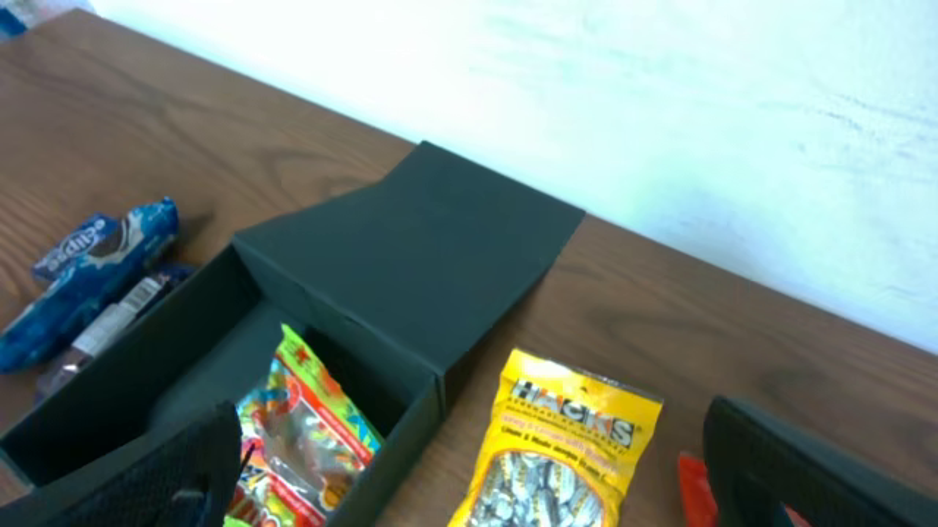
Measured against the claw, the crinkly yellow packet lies right.
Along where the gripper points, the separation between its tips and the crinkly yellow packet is 18 cm.
